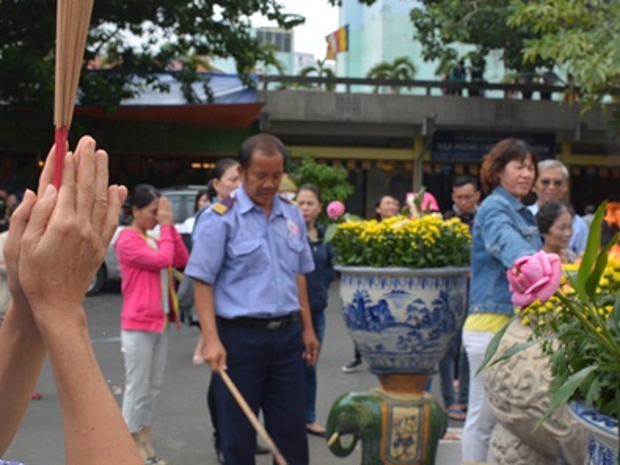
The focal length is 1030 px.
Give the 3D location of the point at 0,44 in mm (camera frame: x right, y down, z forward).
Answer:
(-3933, -2386, 12921)

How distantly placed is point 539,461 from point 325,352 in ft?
21.4

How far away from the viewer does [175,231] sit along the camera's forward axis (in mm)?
6503

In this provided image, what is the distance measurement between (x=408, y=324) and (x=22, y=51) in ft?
27.0

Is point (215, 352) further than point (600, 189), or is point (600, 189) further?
point (600, 189)

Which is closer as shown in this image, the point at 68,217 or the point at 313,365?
the point at 68,217

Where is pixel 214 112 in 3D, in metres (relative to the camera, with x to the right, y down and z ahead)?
(-1.90, -2.39, 20.29)

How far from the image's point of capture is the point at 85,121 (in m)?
19.5

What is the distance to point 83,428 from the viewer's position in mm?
1290

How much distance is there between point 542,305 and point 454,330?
300 centimetres

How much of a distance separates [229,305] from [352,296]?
3.43ft

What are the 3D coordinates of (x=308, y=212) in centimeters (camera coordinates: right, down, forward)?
(-1, -15, 762)

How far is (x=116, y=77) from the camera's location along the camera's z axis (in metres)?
14.6

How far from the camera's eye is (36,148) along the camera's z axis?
769 inches

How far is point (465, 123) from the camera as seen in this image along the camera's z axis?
70.4ft

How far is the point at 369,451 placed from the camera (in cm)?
527

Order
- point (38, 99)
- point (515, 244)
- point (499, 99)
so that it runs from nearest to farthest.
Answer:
point (515, 244)
point (38, 99)
point (499, 99)

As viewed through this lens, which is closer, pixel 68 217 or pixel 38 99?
pixel 68 217

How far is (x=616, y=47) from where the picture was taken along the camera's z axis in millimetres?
9652

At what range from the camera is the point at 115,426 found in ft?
4.27

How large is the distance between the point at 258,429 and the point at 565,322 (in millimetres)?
2509

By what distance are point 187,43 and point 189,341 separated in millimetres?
5323

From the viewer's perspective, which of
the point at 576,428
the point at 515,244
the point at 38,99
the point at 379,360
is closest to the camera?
the point at 576,428
